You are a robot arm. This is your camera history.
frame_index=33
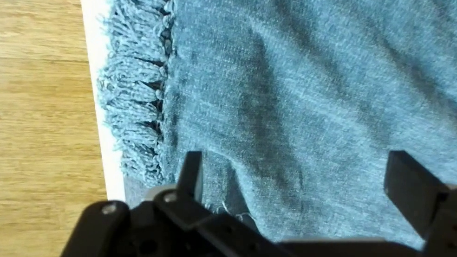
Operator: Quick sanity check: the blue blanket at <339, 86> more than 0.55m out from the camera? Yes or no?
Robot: no
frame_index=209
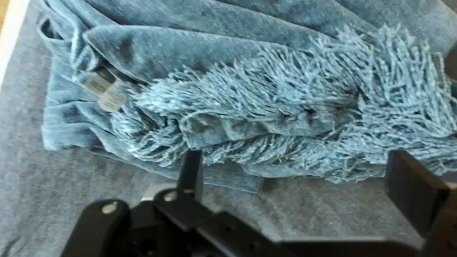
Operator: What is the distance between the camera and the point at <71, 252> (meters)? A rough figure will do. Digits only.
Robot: 0.09
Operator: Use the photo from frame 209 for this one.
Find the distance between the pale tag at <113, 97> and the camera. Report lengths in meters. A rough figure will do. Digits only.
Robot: 0.51
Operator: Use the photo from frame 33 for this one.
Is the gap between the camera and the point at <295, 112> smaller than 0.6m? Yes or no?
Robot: yes
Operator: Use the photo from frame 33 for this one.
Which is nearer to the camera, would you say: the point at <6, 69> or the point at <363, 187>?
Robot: point at <363, 187>
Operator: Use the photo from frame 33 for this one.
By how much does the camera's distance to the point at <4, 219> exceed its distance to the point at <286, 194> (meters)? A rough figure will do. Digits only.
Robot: 0.55
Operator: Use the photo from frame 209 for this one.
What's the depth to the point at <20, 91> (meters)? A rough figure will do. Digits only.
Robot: 0.58
